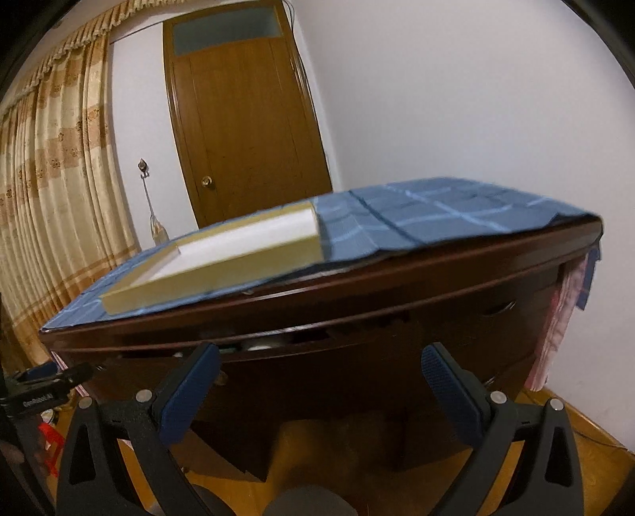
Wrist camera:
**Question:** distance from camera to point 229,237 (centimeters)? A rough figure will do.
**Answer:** 46 centimeters.

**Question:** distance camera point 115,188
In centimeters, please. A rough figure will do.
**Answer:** 101 centimeters.

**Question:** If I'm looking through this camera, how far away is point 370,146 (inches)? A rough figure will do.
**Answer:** 42 inches.

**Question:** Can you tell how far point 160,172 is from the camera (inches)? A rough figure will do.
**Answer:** 45 inches.

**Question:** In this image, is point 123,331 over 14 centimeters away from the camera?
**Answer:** Yes.

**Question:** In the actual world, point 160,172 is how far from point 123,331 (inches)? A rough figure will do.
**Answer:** 52 inches.

